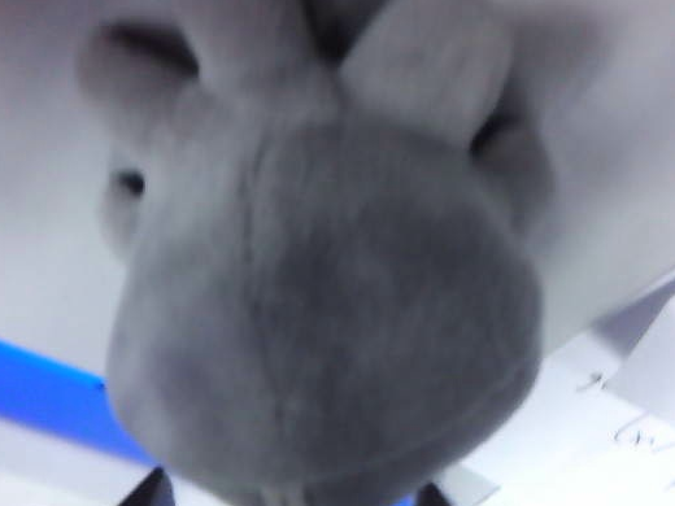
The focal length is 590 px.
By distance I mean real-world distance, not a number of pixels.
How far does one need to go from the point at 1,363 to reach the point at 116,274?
58mm

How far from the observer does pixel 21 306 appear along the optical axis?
14.5 centimetres

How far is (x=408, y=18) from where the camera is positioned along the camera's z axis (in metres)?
0.076

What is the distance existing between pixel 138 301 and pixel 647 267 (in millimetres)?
94

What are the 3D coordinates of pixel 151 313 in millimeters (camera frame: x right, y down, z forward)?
(-23, 8, 74)

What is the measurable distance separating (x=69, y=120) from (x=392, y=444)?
0.272 ft

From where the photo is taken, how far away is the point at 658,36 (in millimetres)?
88

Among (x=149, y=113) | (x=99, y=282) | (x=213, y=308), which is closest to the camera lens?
(x=213, y=308)

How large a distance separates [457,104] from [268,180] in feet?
0.090

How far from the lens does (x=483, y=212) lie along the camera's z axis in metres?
0.078

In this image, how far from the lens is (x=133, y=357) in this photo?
7.5 centimetres

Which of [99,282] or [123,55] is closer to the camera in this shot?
[123,55]

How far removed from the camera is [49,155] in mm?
116

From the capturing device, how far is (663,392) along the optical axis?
5.34 inches

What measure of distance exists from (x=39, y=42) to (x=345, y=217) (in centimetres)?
6.7

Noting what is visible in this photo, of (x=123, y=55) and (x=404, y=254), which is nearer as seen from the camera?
(x=404, y=254)

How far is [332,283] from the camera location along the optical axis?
0.229 ft

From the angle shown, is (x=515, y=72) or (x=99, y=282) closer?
(x=515, y=72)

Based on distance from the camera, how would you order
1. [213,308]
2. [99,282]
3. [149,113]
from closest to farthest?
1. [213,308]
2. [149,113]
3. [99,282]

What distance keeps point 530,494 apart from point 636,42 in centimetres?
13.0

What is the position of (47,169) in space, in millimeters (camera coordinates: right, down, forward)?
(-57, -17, 118)

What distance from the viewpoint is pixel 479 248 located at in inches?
2.96

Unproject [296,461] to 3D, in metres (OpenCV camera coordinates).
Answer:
(-0.005, 0.024, 0.069)
